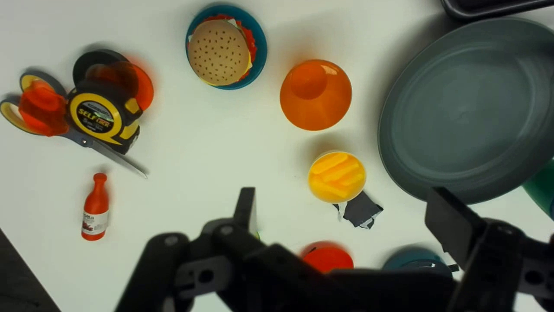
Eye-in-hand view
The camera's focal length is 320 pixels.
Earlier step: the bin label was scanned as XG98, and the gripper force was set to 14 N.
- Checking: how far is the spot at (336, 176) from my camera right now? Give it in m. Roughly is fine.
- The estimated depth of the spot at (336, 176) from the camera is 0.43 m.
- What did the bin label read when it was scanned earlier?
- The bin label read XG98.
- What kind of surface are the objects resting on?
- They are resting on a plain white surface, like a tabletop.
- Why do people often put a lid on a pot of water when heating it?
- A lid traps heat and steam, so the water boils sooner.
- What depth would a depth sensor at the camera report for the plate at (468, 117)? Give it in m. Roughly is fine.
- The plate at (468, 117) sits 0.44 m from the camera.
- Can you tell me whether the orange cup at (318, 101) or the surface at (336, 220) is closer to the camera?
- Between the orange cup at (318, 101) and the surface at (336, 220), the lens is nearest to the orange cup at (318, 101).
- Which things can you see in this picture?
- There is a toy burger, a tape measure, scissors, a small red bottle, an orange cup, a container of yellow pieces, a large dark grey plate and some other partly hidden items.
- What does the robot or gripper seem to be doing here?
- Probably picking up or sorting tabletop objects
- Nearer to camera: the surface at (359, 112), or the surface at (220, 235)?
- Between the surface at (359, 112) and the surface at (220, 235), the lens is nearest to the surface at (220, 235).
